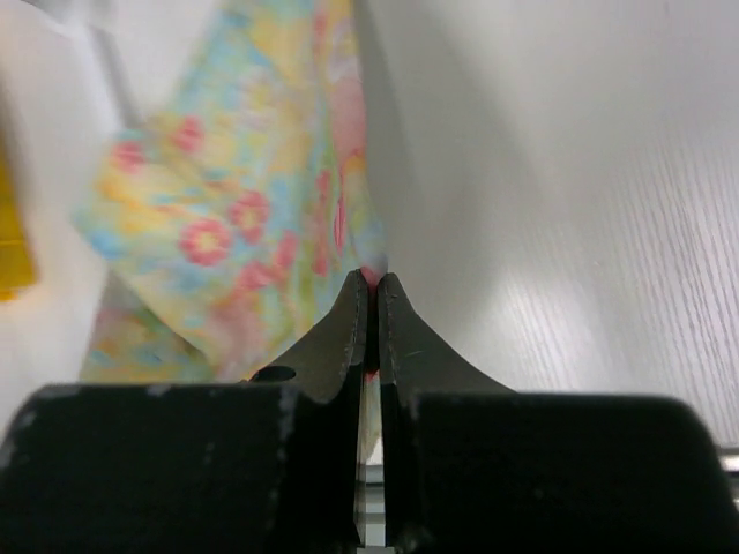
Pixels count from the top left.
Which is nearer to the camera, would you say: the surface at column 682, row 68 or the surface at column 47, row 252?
surface at column 682, row 68
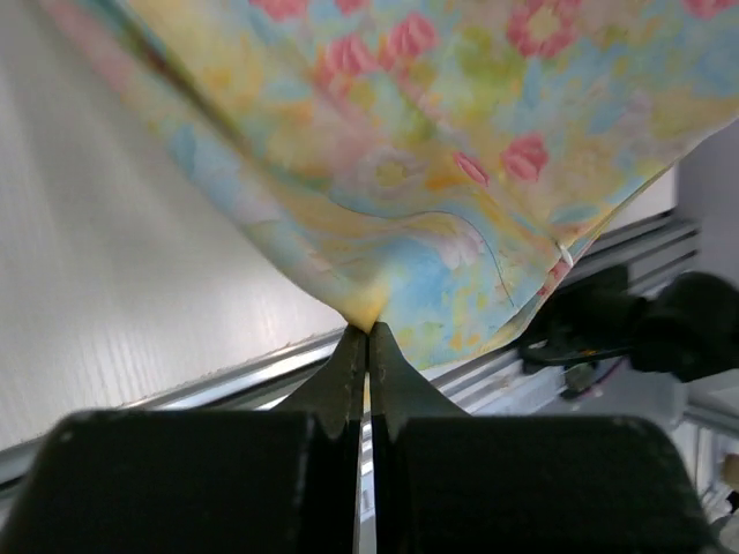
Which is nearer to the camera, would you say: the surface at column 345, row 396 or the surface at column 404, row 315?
surface at column 345, row 396
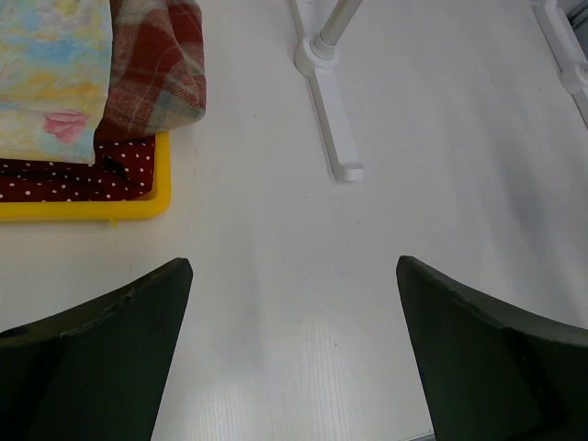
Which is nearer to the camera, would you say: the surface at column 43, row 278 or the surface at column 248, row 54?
surface at column 43, row 278
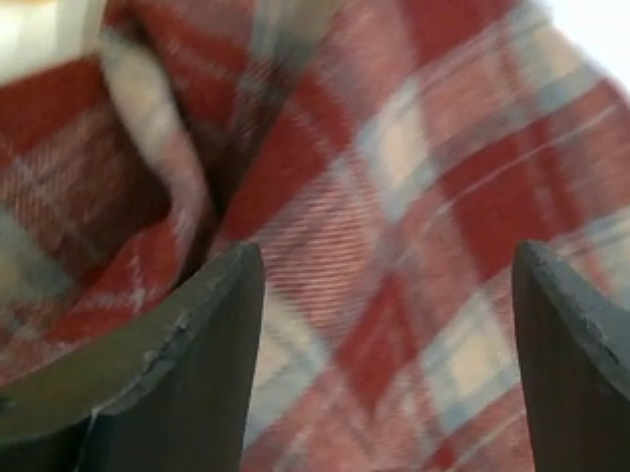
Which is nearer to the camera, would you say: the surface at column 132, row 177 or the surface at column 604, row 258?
surface at column 132, row 177
